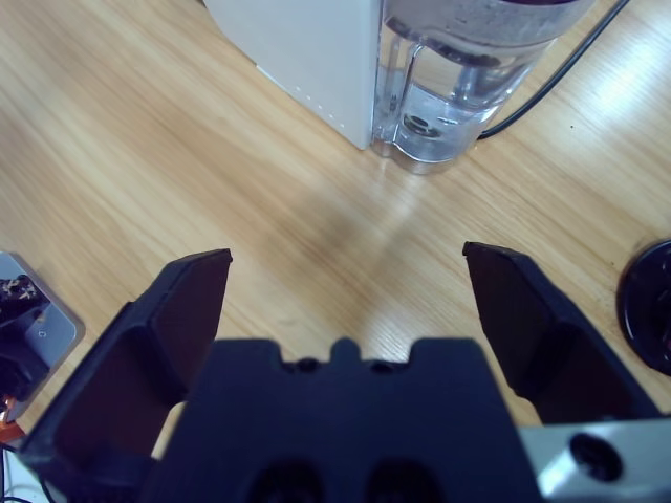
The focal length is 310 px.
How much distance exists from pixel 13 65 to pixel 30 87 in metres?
0.040

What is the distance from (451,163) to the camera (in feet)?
0.813

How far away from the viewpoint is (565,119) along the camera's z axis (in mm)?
259

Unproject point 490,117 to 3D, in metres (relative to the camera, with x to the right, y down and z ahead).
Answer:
(0.090, -0.092, 0.192)

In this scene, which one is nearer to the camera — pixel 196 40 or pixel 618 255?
pixel 618 255

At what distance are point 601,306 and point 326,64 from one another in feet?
0.890

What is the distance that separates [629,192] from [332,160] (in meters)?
0.247

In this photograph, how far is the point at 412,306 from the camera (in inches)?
9.97

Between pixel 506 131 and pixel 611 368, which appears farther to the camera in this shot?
pixel 506 131

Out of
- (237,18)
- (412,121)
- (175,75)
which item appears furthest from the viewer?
(175,75)

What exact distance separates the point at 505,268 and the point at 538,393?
3.6cm

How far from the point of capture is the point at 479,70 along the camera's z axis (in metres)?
0.137

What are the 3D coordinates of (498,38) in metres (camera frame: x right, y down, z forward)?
(0.058, -0.085, 0.114)

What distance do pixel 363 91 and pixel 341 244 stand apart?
0.377ft

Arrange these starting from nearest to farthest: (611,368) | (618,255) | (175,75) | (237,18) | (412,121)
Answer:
(611,368) → (412,121) → (237,18) → (618,255) → (175,75)

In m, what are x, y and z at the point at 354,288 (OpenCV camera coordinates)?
(0.009, 0.018, 0.257)

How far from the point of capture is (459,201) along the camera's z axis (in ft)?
0.848

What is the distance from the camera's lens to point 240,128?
10.74 inches

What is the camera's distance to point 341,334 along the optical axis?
0.255m

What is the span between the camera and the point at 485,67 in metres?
0.135

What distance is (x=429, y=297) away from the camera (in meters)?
0.253

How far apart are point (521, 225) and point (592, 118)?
112 millimetres

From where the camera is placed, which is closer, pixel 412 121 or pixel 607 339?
pixel 412 121
